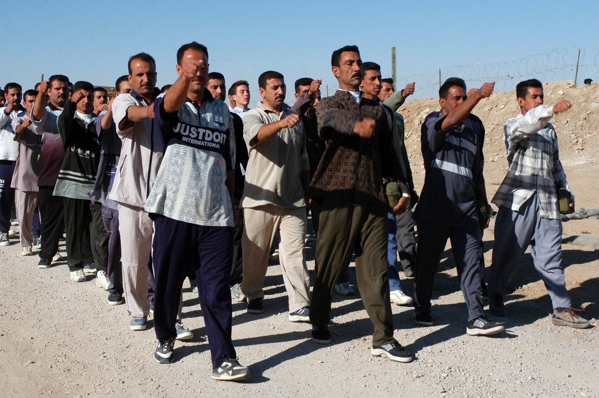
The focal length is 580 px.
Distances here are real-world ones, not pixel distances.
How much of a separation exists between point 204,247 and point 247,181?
1.40m

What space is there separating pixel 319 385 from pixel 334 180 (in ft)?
4.89

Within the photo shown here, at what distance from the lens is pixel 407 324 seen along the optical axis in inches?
201

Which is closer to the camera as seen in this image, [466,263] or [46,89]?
[466,263]

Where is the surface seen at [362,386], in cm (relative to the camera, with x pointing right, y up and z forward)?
(42, -125, 383)

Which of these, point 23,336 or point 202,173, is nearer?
point 202,173

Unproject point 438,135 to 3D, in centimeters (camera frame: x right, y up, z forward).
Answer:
(115, 52, 474)

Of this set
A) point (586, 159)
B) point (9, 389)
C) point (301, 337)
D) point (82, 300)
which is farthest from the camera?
point (586, 159)

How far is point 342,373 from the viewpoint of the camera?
159 inches

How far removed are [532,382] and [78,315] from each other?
3.97 m

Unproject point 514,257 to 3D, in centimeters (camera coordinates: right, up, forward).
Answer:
(199, -55, 533)

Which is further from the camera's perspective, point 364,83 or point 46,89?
point 46,89

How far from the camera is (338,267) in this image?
449 cm

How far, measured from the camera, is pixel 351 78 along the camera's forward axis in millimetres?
4438

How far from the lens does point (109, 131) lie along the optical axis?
18.4ft

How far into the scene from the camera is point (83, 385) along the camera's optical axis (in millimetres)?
3891

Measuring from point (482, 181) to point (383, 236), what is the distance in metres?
1.38

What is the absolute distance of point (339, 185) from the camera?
4.37m

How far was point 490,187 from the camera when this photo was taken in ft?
45.0

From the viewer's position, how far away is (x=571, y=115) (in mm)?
21562

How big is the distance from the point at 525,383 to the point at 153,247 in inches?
107

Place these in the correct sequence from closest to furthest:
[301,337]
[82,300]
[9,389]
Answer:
[9,389], [301,337], [82,300]

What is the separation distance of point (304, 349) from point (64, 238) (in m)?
6.40
